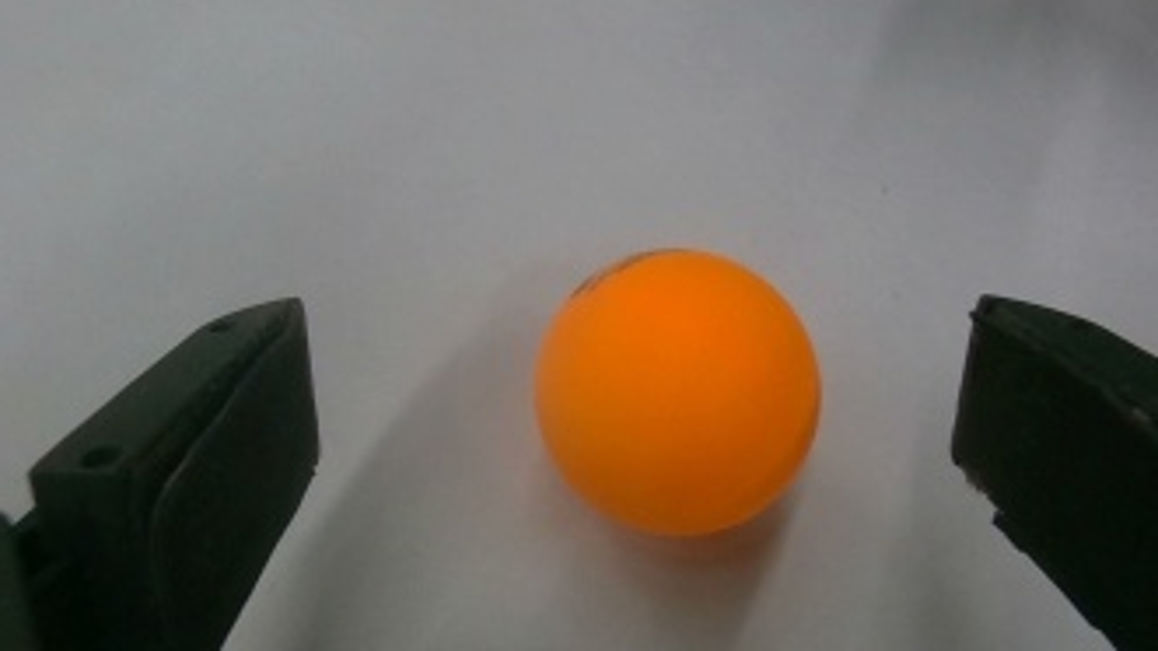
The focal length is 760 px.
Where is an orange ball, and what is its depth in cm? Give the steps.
Pixel: (676, 365)
Endpoints: (550, 328), (803, 455)
Apparent size = √((803 - 550)² + (455 - 328)²) = 283 px
True size ≈ 3.8 cm
Depth = focal length · true size / apparent size = 760 · 3.8 / 283 = 10.2 cm
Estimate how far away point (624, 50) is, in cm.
18.7
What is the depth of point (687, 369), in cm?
9.5
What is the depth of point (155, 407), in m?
0.067
